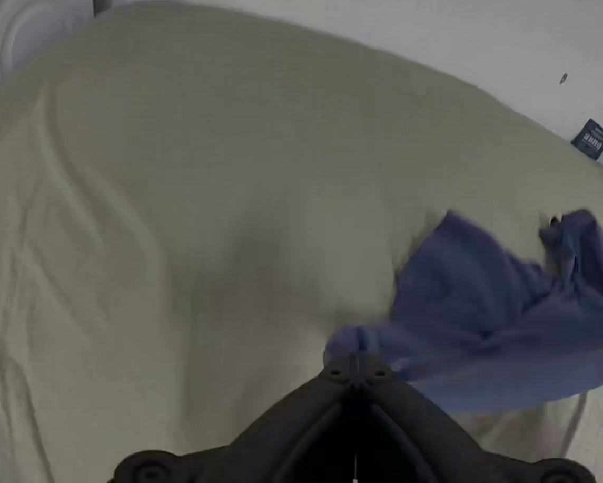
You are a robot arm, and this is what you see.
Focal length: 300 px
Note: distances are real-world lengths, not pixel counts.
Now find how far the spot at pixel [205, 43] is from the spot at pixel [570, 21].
around 1024 mm
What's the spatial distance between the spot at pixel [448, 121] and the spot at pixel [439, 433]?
around 602 mm
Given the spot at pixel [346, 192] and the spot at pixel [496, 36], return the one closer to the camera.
the spot at pixel [346, 192]
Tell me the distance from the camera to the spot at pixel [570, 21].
around 465 mm
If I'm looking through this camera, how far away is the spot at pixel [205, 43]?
around 516 mm
